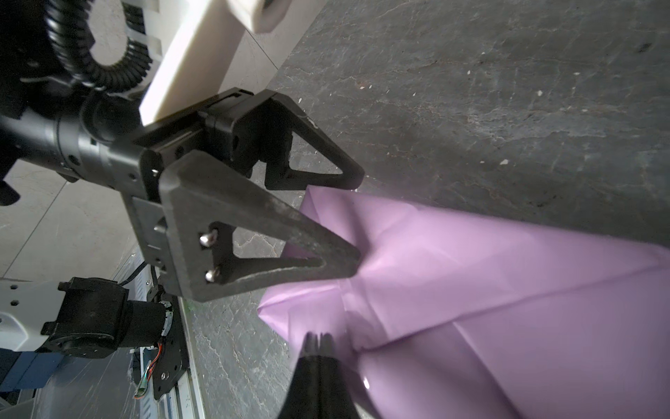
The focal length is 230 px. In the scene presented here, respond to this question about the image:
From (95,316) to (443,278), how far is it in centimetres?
41.8

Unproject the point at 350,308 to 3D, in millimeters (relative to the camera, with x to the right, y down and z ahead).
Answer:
(13, 40, 101)

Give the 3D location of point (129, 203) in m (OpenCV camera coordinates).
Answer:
(-0.078, -0.002, 0.095)

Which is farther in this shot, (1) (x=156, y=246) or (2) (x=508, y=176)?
(2) (x=508, y=176)

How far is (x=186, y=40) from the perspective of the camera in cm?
8.7

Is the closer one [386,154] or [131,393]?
[386,154]

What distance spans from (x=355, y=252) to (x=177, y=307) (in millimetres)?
420

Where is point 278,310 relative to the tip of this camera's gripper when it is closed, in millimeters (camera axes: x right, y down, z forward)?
(-20, -2, 25)

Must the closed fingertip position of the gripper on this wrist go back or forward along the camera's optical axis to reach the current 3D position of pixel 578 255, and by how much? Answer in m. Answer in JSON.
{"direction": "back", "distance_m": 0.024}

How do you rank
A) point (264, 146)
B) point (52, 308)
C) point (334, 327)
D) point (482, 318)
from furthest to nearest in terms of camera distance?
point (52, 308), point (264, 146), point (334, 327), point (482, 318)

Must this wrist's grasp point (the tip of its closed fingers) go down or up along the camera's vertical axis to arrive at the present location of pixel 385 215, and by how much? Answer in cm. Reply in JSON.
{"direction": "up", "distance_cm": 4.8}

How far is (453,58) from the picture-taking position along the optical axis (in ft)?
0.906

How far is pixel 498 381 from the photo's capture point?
2.80 inches

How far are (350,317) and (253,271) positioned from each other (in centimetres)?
4.8

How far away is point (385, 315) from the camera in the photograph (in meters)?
0.093

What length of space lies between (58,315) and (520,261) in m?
0.440

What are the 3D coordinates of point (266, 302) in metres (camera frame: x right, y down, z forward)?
(-0.028, 0.045, 0.122)

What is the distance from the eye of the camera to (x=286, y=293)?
0.119 metres

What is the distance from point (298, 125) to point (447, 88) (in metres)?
0.208

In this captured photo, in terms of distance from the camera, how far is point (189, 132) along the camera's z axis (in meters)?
0.110

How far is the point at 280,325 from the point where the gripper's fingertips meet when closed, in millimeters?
29

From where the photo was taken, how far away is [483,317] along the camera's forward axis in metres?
0.078

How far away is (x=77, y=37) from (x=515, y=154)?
0.285 metres

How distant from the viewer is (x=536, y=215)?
0.183 metres

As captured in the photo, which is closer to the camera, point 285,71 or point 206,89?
point 206,89

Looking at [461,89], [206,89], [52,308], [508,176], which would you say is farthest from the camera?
[52,308]

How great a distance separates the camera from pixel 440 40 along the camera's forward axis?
29.7cm
